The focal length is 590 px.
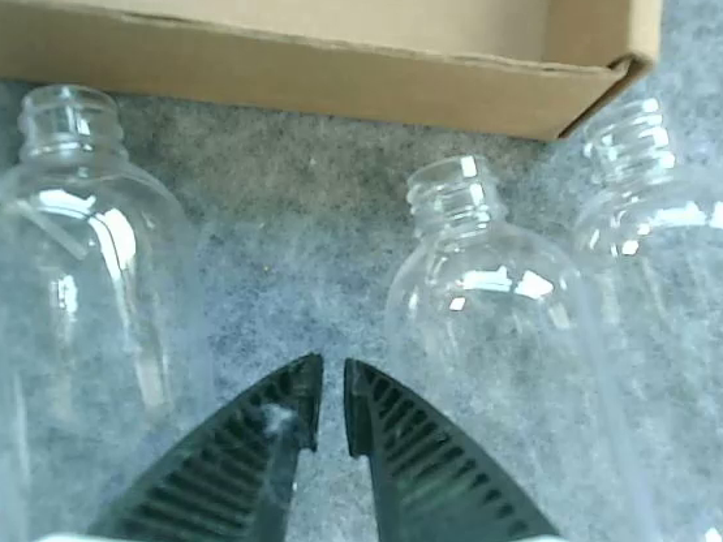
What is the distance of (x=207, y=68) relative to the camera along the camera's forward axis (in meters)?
0.12

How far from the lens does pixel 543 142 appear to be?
147 mm

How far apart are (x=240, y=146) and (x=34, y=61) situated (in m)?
0.05

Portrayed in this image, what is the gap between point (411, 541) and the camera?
0.261ft

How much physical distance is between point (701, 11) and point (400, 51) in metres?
0.10

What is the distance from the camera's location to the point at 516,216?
5.68 inches

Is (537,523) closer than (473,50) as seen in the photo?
Yes

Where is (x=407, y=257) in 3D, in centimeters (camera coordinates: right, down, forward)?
(1.1, -0.3, 14.2)

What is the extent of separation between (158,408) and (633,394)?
11.1 cm

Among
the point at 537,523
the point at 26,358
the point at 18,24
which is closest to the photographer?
the point at 537,523

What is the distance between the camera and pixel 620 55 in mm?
108

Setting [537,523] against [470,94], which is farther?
[470,94]

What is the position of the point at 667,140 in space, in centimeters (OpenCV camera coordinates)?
(7.8, -3.3, 14.8)

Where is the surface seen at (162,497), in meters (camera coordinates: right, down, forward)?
(-0.029, 0.032, 0.086)

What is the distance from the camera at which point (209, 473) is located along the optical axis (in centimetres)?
9.0

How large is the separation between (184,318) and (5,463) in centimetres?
4.9

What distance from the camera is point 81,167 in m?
0.14

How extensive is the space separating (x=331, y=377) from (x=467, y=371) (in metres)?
0.03

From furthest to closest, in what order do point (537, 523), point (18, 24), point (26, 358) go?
1. point (26, 358)
2. point (18, 24)
3. point (537, 523)

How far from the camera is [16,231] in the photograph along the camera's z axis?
0.14m

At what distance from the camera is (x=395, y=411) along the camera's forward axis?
10.7cm

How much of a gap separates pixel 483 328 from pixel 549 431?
2.8cm
